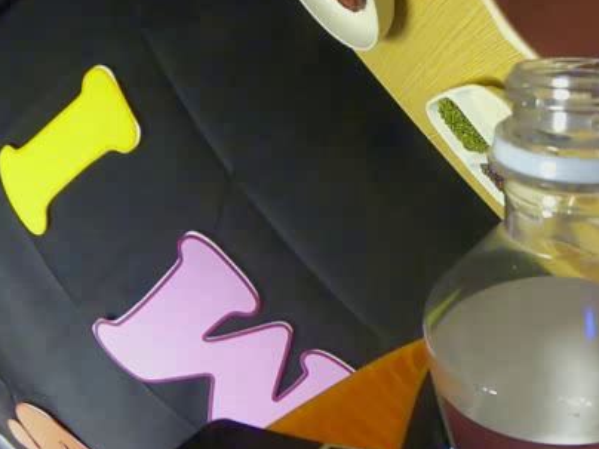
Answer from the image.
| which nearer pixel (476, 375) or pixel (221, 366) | pixel (476, 375) |
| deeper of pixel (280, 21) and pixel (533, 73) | pixel (280, 21) |
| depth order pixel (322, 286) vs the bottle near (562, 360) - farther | pixel (322, 286) |
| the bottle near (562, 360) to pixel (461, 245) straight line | 24.9 inches |
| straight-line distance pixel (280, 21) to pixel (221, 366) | 23.5 inches |
